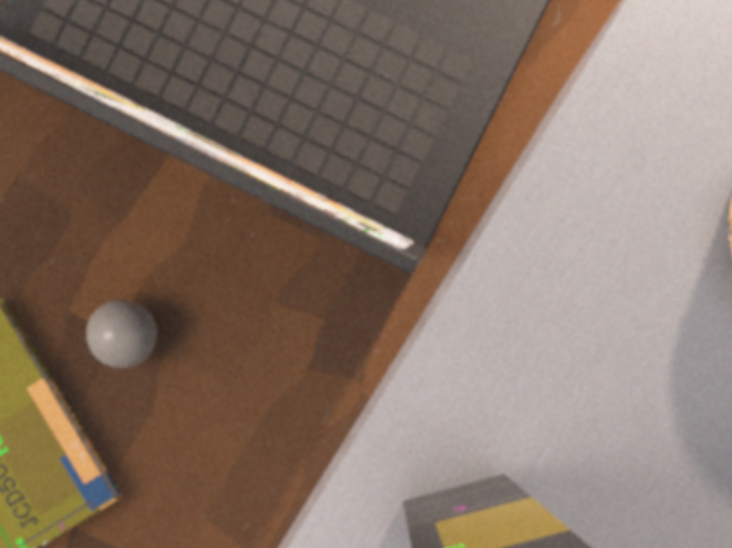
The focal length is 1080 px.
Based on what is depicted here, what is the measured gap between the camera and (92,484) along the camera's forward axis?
0.674 m

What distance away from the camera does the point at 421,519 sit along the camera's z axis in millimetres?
339

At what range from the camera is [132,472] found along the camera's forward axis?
692 mm

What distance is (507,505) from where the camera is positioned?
0.321 meters

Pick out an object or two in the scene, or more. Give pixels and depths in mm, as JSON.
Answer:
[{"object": "laptop", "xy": [263, 10], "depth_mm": 703}, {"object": "ball", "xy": [122, 333], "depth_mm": 657}]

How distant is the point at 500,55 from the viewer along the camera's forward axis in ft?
2.298

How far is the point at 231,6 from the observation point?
0.704 meters
